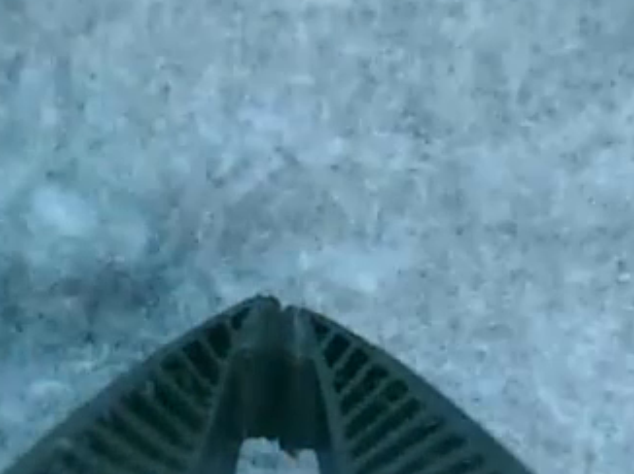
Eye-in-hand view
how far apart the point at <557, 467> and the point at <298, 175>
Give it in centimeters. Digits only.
5.8

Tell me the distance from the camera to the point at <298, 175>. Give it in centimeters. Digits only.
13.5

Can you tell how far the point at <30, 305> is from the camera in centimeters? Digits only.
13.5

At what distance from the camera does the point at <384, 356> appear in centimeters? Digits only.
11.3

